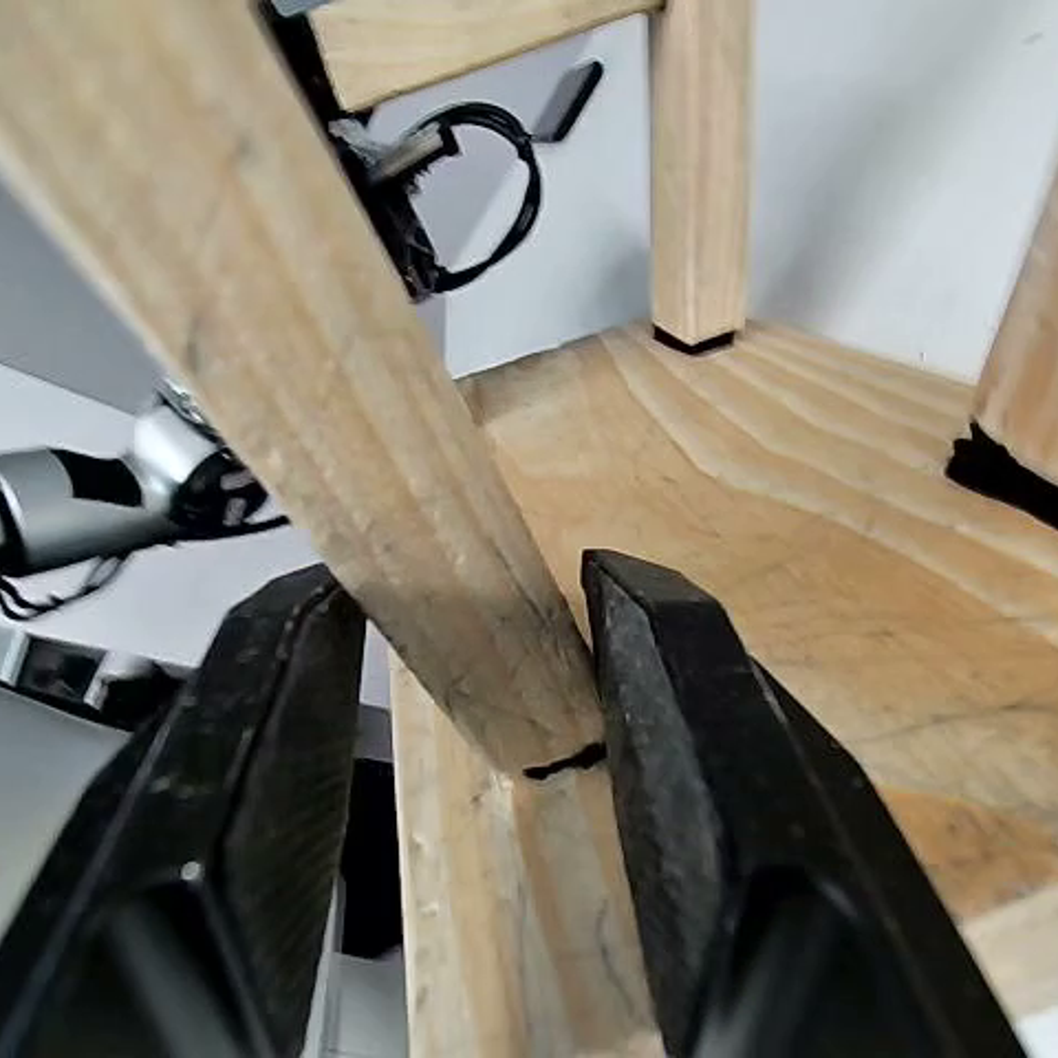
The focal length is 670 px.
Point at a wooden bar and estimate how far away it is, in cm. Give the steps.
Pixel: (704, 38)
Opposite edges: (654, 172), (751, 173)
Size in the image = √((751 - 654)² + (173 - 172)²) = 97 px
Real size ≈ 3.3 cm
Depth = focal length · real size / size in the image = 670 · 3.3 / 97 = 22.8 cm
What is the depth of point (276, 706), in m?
0.06
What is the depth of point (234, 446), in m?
0.07
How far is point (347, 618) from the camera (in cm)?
8.5
